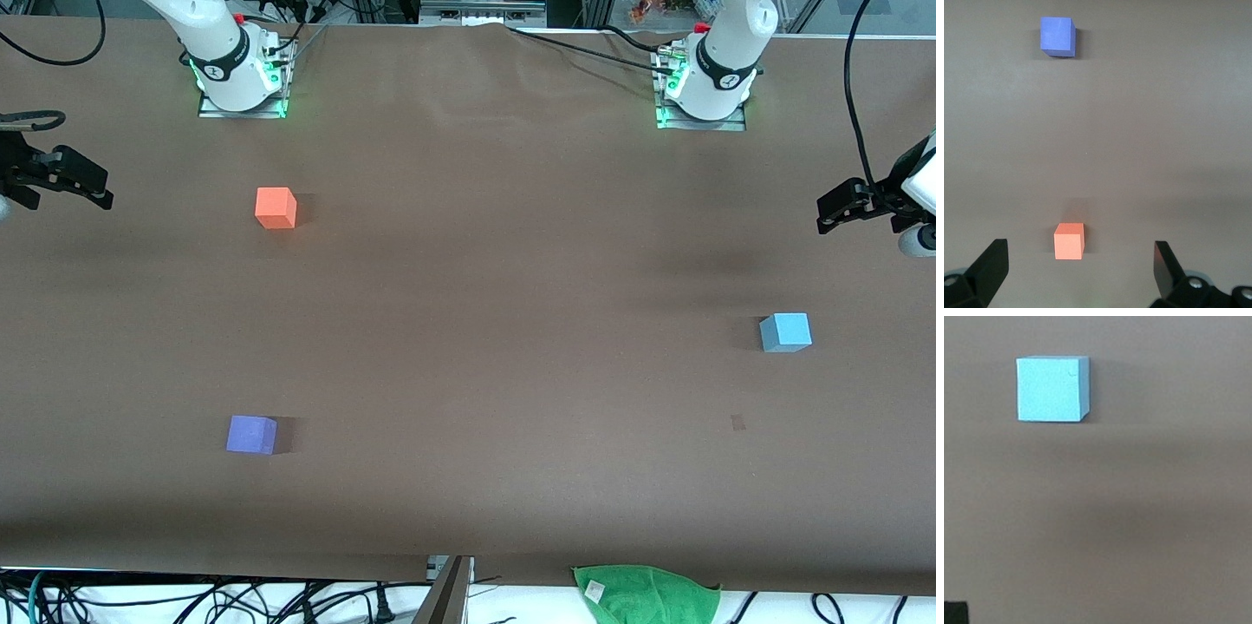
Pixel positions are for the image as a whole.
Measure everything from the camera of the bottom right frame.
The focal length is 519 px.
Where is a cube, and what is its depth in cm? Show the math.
Pixel: (1052, 388)
Edge pixels: (1053, 356), (1053, 422)
Size in pixels = 422 - 356 = 66 px
Real size: about 6.2 cm
Depth = focal length * real size / size in pixels = 519 * 6.2 / 66 = 48.8 cm
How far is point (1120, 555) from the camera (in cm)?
58.8
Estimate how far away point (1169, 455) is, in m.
0.563
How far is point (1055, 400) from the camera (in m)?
0.490
